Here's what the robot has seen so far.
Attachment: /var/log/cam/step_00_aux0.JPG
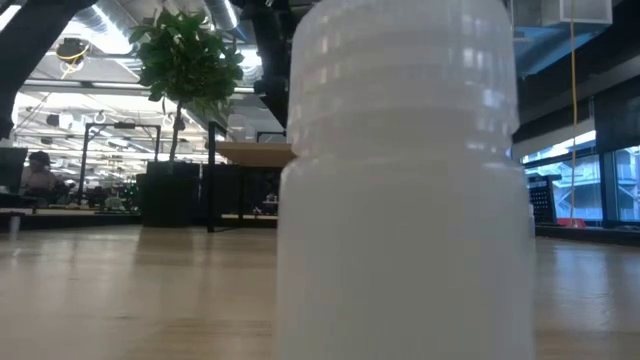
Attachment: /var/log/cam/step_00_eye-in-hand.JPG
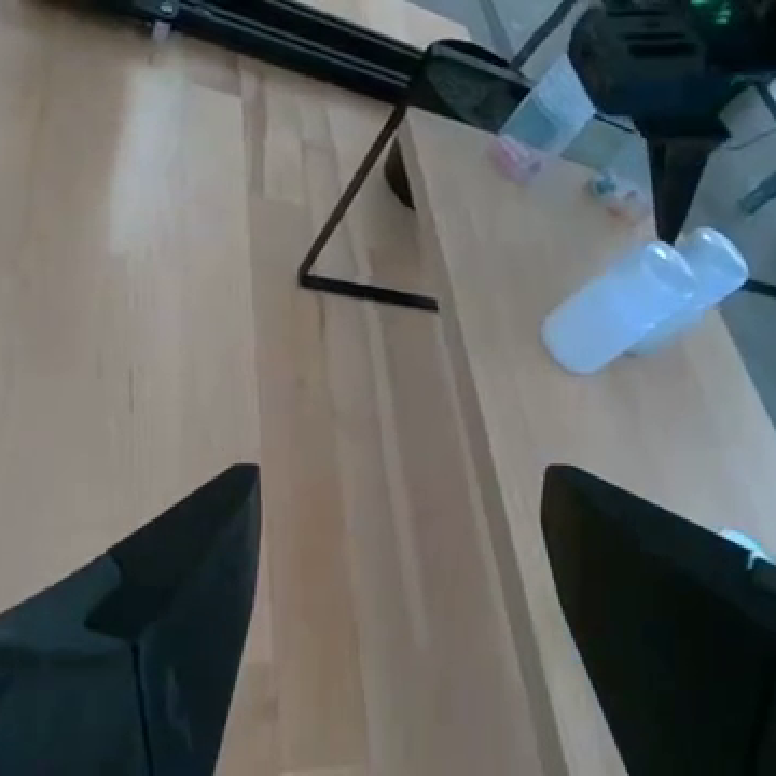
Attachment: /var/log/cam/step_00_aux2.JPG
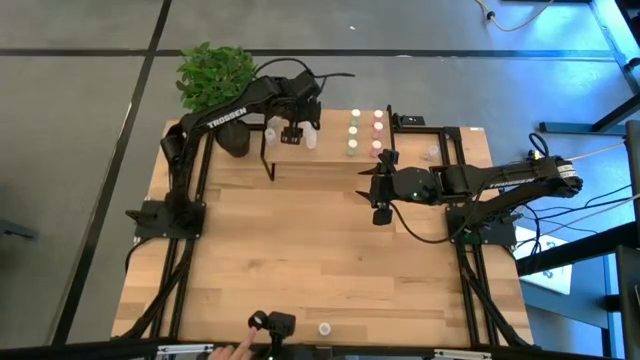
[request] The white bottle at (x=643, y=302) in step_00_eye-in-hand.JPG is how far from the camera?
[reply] Around 0.286 m
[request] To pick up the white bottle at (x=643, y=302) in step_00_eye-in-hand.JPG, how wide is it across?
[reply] Around 0.032 m
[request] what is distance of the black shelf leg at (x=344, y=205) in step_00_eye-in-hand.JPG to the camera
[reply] Around 0.432 m
